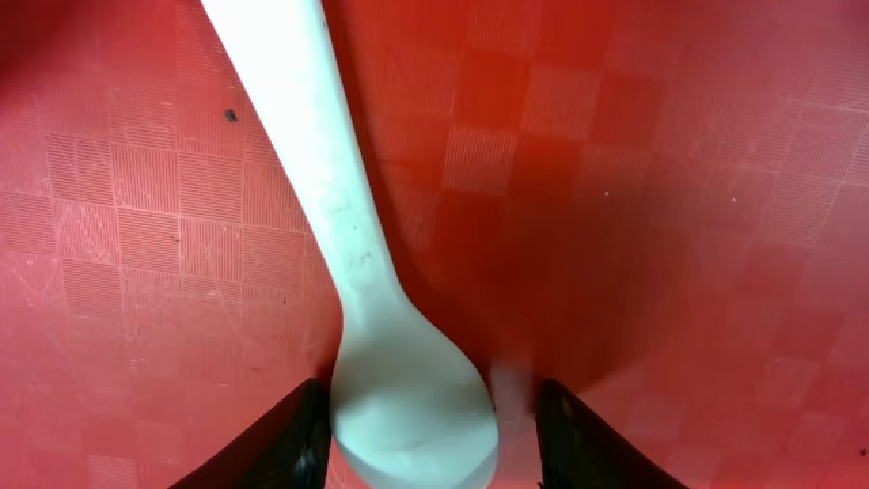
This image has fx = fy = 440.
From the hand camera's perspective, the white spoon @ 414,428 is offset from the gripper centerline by 0.1 centimeters down.
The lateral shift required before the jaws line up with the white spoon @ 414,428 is 0.3 centimeters left.
